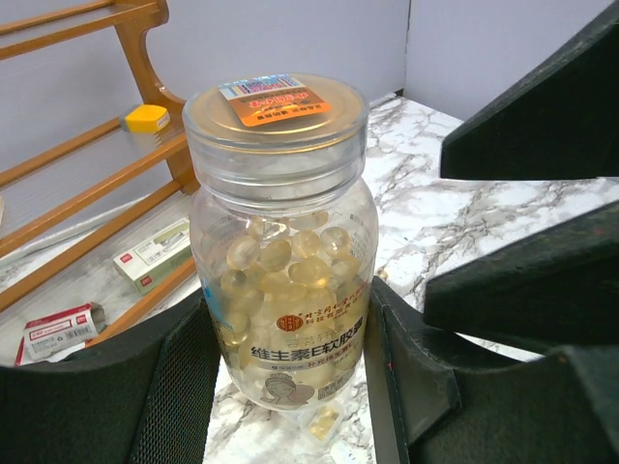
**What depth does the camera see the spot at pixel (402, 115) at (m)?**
Close to 0.805 metres.

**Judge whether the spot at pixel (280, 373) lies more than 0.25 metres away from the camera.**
No

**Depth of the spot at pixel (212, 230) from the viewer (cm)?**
It's about 8.6 centimetres away.

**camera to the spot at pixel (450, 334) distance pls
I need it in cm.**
Roughly 9.0 centimetres.

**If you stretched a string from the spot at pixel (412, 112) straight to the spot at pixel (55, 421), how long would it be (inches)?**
33.4 inches or so.

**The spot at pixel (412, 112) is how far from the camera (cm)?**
The spot at pixel (412, 112) sits about 81.3 centimetres away.

